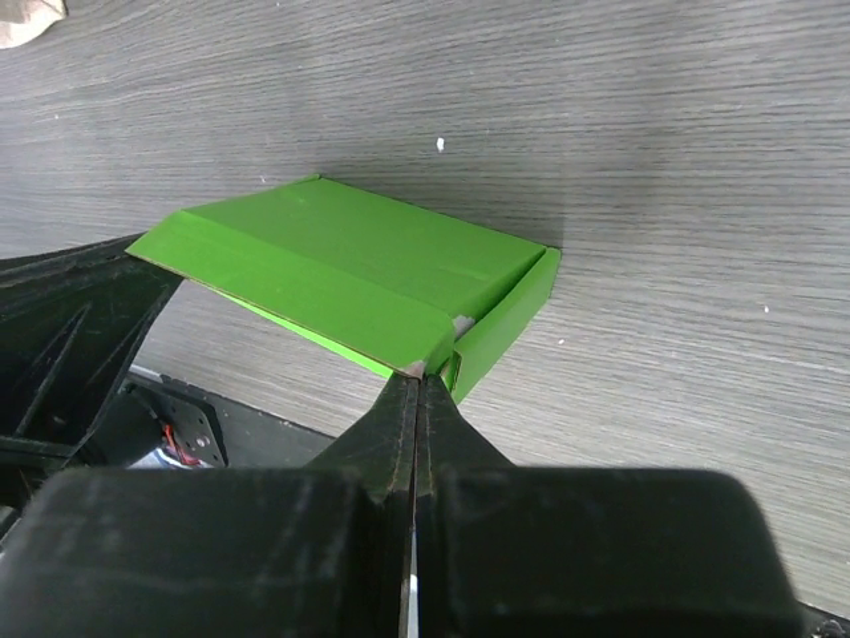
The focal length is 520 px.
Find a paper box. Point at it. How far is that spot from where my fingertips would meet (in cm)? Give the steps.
Where the fingertips would meet: pixel (417, 381), depth: about 14.9 cm
Paper box: pixel (415, 291), depth: about 15.4 cm
Ahead = object depth - fingertip depth = 15.4 - 14.9 = 0.5 cm
Right of the fingertips: about -0.1 cm
Down from the fingertips: about -2.6 cm
Total distance = sqrt(ahead^2 + right^2 + down^2) = sqrt(0.5^2 + (-0.1)^2 + (-2.6)^2) = 2.6 cm
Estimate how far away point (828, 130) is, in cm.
14.4
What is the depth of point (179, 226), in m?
0.184
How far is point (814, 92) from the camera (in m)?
0.142
